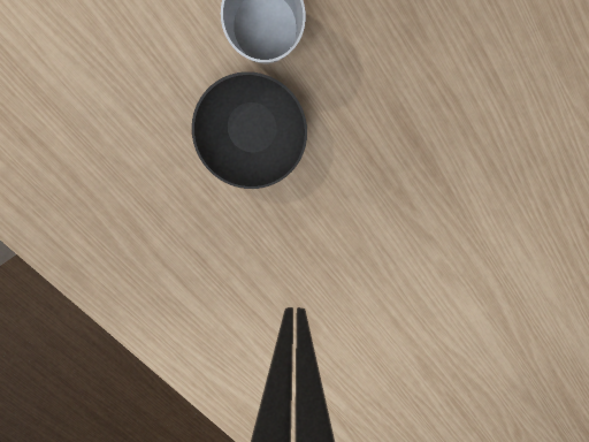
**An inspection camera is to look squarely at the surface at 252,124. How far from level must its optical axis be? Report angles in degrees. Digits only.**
90

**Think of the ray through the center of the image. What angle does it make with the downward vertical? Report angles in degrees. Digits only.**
21

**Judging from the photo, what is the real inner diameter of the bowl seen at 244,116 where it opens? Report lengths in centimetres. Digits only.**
8.3

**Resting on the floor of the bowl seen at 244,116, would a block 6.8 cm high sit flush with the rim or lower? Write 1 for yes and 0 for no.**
0

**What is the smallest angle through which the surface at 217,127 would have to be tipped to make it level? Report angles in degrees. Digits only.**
40

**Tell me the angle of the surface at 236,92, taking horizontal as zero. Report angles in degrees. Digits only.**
44

